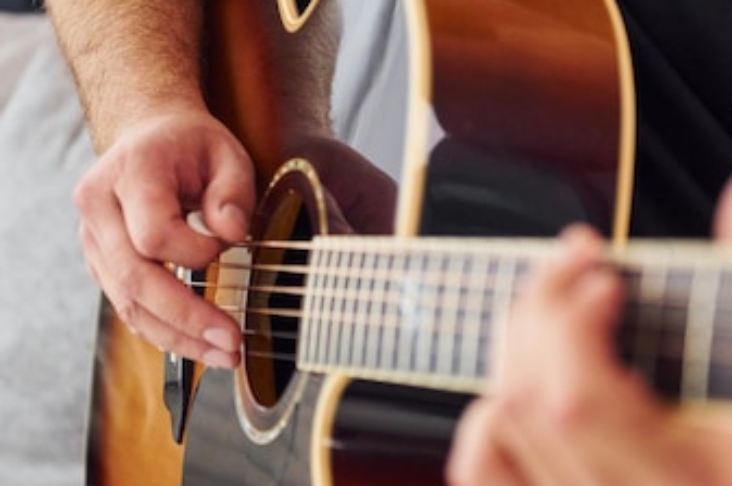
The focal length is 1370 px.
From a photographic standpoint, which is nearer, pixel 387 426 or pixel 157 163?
pixel 387 426

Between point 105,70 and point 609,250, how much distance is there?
66 cm

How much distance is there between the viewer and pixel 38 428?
4.70ft

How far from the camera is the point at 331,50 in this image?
0.85 meters

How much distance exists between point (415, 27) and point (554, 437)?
30 cm

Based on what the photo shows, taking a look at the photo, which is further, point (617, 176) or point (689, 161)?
point (689, 161)

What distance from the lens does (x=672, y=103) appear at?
2.69 ft

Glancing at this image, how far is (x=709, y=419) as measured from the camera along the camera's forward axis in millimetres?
489

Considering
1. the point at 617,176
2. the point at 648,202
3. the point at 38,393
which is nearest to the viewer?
the point at 617,176

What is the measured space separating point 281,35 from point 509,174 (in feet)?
0.97

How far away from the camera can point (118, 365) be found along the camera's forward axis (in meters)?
1.13

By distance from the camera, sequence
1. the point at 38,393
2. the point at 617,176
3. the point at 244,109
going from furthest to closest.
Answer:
the point at 38,393 > the point at 244,109 > the point at 617,176

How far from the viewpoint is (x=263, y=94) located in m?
0.94

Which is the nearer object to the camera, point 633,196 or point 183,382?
point 633,196

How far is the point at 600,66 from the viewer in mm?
717

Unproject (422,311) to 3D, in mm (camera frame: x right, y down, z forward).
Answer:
(26, 31, 623)

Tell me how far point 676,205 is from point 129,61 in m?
0.46

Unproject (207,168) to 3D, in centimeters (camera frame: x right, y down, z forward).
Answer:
(-11, -5, 95)

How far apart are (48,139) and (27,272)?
16 centimetres

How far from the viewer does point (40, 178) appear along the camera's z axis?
1510mm

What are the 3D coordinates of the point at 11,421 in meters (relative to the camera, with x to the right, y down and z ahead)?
(-0.38, 0.19, 1.45)

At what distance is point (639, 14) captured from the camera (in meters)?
0.83

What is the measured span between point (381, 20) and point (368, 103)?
0.16ft
